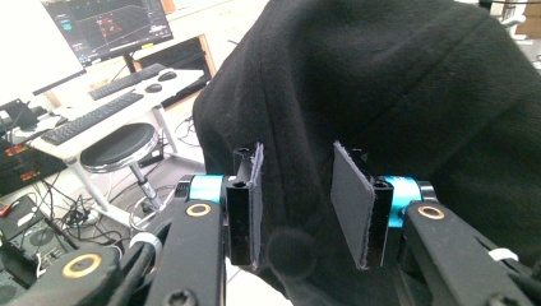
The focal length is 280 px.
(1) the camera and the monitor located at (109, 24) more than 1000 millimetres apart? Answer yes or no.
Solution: Yes
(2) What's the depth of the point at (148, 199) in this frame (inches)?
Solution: 56.0 inches
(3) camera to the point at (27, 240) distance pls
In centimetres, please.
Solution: 121.8 centimetres
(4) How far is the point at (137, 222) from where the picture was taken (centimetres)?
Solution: 146.3 centimetres
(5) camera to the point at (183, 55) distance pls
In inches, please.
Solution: 97.5 inches
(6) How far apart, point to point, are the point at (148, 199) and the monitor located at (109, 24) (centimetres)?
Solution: 92.8 centimetres
